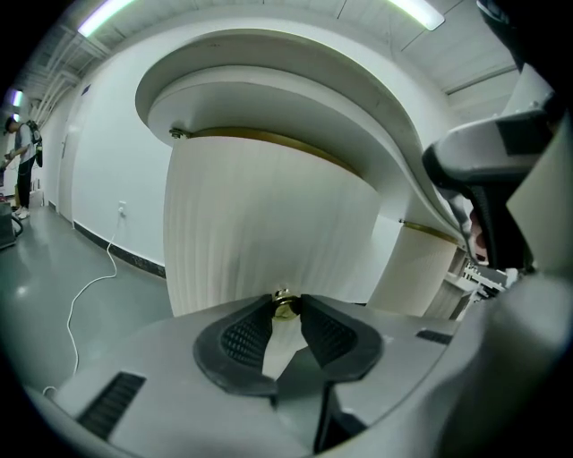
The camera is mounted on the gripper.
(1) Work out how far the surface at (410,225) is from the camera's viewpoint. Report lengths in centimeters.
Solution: 49.1 cm
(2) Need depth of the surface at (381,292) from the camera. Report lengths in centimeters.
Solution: 56.6 cm
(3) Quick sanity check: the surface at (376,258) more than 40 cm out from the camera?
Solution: yes
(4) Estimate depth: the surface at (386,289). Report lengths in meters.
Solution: 0.543 m
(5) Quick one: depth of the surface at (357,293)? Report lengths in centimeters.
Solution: 86.7 cm
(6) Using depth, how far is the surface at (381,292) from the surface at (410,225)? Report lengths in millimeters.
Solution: 355 mm
